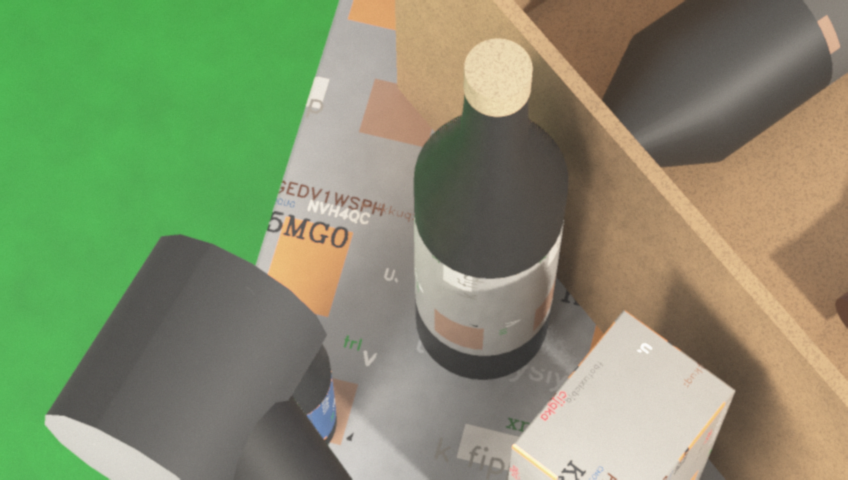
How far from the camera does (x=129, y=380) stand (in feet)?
2.428

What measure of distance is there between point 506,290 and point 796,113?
0.276 meters

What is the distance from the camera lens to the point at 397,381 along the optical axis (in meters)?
1.182

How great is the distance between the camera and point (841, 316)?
1171mm

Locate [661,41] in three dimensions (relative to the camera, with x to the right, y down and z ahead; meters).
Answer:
(0.133, -0.111, 1.171)

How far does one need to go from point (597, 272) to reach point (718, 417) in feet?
0.517

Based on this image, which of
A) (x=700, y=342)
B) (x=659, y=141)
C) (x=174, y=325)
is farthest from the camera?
(x=659, y=141)

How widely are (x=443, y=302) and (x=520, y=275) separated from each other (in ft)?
0.200

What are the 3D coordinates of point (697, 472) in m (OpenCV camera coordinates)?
(0.142, 0.121, 1.089)

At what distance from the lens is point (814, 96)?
125.0cm

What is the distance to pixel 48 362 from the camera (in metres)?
2.123

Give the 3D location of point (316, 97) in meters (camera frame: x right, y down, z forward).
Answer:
(-0.064, -0.085, 1.253)

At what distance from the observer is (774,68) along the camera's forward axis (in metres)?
1.170

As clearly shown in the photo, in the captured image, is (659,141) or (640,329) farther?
(659,141)

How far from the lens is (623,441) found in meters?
0.979

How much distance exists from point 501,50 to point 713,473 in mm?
342

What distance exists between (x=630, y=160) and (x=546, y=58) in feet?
0.217

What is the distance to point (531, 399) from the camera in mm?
1177

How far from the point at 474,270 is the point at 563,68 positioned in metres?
0.109

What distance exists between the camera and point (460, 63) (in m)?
1.128

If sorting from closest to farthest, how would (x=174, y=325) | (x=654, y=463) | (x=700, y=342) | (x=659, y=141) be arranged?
(x=174, y=325) → (x=654, y=463) → (x=700, y=342) → (x=659, y=141)

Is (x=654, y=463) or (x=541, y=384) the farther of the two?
(x=541, y=384)

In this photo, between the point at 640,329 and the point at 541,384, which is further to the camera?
the point at 541,384
